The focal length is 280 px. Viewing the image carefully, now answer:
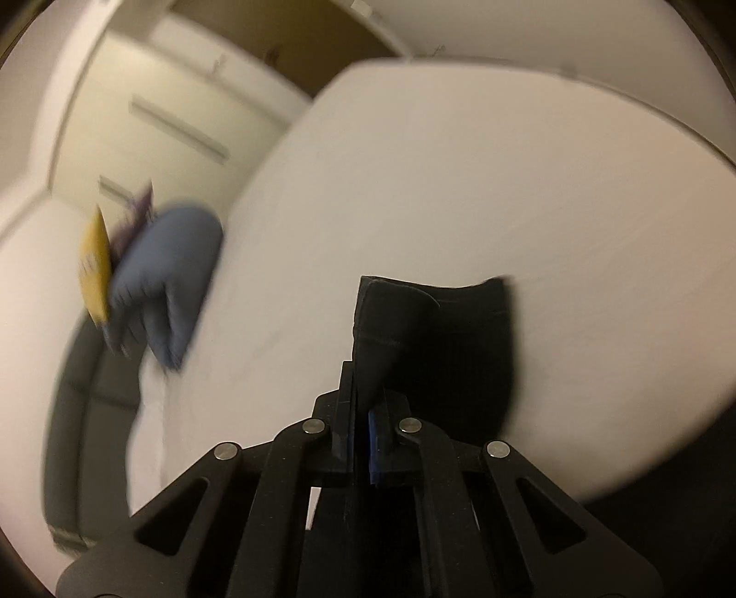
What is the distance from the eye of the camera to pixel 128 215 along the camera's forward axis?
2.548ft

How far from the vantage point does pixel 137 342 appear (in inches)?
28.52

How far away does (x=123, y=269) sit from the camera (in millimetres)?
654

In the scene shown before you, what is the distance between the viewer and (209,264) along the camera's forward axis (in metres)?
0.80

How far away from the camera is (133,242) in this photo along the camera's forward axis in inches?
30.36

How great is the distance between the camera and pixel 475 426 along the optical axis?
15.4 cm
